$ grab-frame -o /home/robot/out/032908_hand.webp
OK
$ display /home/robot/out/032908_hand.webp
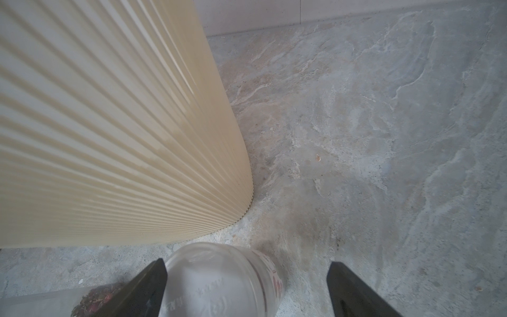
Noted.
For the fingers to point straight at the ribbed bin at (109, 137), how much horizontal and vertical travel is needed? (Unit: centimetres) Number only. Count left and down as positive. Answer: [6.2, -6.4]
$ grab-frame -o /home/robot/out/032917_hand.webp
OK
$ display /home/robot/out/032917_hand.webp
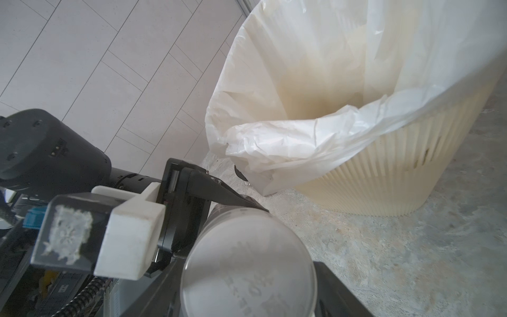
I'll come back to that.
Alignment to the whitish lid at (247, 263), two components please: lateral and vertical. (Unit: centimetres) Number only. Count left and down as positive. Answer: [0.0, -1.6]
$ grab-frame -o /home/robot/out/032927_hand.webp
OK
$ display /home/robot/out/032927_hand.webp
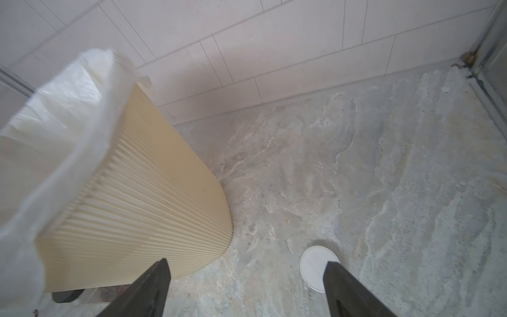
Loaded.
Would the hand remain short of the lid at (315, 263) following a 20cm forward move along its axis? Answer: no
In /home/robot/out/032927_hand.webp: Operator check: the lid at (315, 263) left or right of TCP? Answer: right
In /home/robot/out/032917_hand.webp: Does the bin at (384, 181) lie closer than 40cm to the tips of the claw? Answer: yes
